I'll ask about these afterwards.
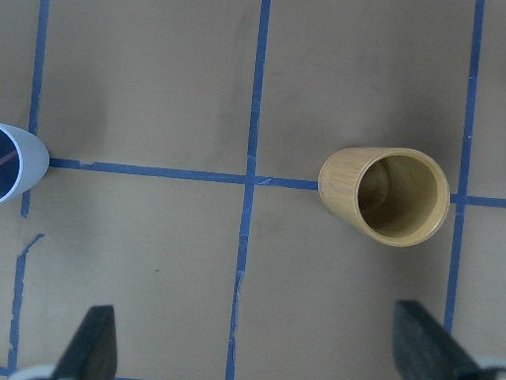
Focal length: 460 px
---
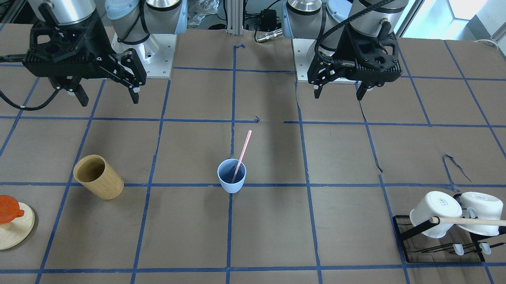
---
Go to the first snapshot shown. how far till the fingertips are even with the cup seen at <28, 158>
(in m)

0.26 m.

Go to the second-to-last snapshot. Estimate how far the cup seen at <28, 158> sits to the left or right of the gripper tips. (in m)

Left 0.19 m.

